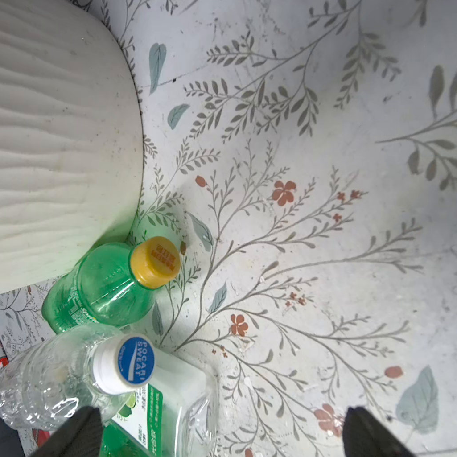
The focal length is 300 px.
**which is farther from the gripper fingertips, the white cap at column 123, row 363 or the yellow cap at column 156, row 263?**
yellow cap

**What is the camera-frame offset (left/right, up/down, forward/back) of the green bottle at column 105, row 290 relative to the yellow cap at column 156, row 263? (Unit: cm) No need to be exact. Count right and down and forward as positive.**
-4, +2, +2

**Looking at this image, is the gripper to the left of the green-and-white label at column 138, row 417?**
No

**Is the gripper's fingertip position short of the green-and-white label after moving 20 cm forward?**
No

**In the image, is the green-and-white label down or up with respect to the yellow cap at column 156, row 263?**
down

